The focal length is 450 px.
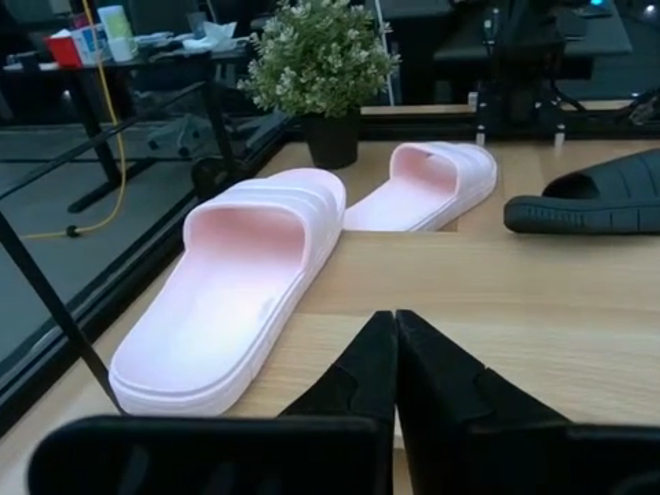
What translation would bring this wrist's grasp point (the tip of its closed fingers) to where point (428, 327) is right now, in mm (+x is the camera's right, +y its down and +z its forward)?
(5, -3, -16)

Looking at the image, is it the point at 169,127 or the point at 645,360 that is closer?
the point at 645,360

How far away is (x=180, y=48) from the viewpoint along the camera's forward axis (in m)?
2.131

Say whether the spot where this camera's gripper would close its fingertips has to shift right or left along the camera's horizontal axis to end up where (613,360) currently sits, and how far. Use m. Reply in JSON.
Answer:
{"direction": "right", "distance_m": 0.149}

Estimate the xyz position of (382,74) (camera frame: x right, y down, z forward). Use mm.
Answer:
(66, -213, 548)

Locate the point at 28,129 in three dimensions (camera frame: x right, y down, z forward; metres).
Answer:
(-2.838, -1.106, 4.325)

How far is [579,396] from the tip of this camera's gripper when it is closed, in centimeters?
18.2

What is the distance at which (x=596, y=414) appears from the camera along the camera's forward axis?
22.2 centimetres

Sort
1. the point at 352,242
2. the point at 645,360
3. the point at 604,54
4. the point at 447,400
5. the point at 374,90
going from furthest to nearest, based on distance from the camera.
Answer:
the point at 604,54
the point at 374,90
the point at 352,242
the point at 645,360
the point at 447,400

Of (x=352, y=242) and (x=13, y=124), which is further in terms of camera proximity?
(x=13, y=124)

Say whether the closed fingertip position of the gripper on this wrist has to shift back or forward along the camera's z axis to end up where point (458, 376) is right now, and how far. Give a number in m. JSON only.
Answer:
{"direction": "back", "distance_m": 0.040}

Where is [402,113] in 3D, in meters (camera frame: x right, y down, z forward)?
(0.124, -0.229, 0.757)

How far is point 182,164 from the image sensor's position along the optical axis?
3.342 metres

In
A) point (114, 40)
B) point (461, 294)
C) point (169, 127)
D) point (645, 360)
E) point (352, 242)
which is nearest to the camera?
point (645, 360)

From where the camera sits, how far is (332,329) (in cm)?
30.2

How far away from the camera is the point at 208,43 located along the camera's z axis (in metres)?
2.097

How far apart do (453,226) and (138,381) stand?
342 mm

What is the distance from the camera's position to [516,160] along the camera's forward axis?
592 mm

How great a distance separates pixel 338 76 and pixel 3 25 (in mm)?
4290

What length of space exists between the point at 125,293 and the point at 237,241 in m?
0.168

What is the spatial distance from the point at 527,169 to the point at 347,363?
0.565 metres

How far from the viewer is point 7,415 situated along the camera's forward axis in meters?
0.329

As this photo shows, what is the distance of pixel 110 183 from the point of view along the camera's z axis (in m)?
3.111

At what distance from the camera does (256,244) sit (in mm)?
318

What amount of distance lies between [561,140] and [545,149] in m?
0.025

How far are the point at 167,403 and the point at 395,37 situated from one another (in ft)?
2.977

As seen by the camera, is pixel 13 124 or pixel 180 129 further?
pixel 13 124
